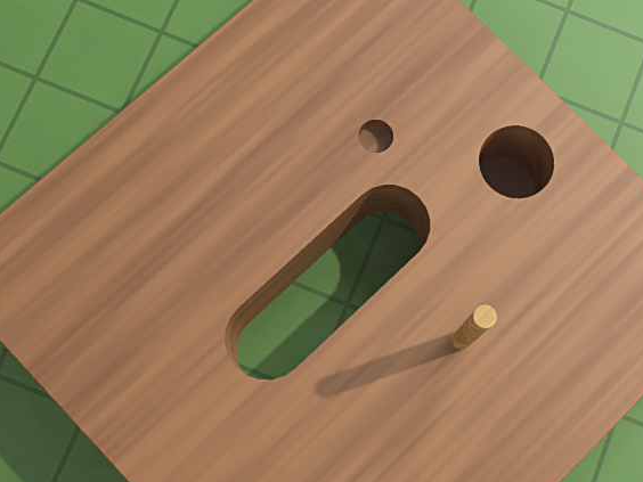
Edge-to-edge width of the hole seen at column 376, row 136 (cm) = 1.3
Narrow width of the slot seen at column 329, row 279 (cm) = 3.0
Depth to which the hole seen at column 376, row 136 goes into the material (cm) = 0.7
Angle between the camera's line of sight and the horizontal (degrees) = 77
